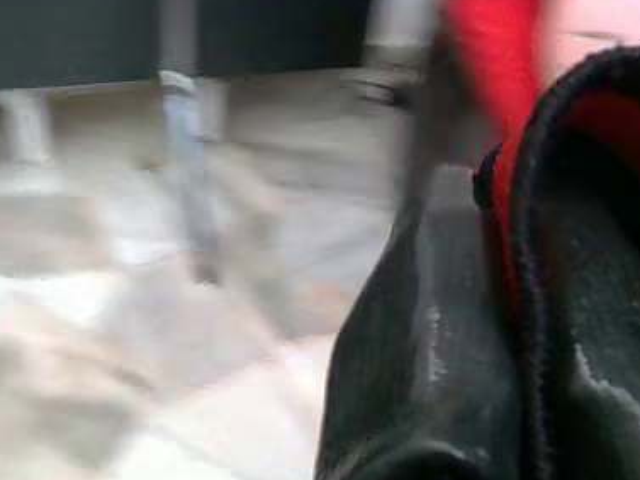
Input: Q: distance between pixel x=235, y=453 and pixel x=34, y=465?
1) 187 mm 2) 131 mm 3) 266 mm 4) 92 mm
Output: 3) 266 mm
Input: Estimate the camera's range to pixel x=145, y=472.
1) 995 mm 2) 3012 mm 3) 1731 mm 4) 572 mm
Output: 1) 995 mm
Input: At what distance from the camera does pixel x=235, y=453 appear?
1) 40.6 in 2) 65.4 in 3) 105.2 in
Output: 1) 40.6 in
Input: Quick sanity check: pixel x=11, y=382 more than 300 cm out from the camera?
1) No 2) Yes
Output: 1) No
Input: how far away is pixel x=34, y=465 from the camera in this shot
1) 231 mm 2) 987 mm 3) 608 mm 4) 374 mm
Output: 2) 987 mm
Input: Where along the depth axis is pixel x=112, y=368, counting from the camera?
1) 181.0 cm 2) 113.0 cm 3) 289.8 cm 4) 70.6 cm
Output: 2) 113.0 cm
